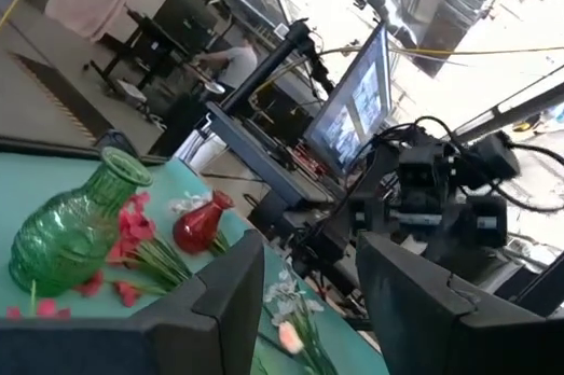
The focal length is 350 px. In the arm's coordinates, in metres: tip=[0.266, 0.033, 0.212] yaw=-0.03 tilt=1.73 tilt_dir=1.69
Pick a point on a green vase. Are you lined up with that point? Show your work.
Green vase: pixel (66, 238)
Spot straight below the gripper: below the image
Error right in the image ≈ -0.105 m
Error up in the image ≈ 0.166 m
Image right, in the arm's axes = (cos(yaw), sin(yaw)) = (cos(-0.03), sin(-0.03)) = (1.000, -0.030)
Image up, in the arm's axes = (-sin(yaw), cos(yaw)) = (0.030, 1.000)
Move = error right × image right + error up × image up = -0.105 × (1.000, -0.030) + 0.166 × (0.030, 1.000) = (-0.100, 0.169) m
Target = tip + move = (0.266, 0.033) + (-0.100, 0.169) = (0.166, 0.202) m
Distance to move = √((-0.100)² + 0.169²) = 0.196 m
Lined up (within 0.02 m)? 0.196 ≥ 0.02, so no
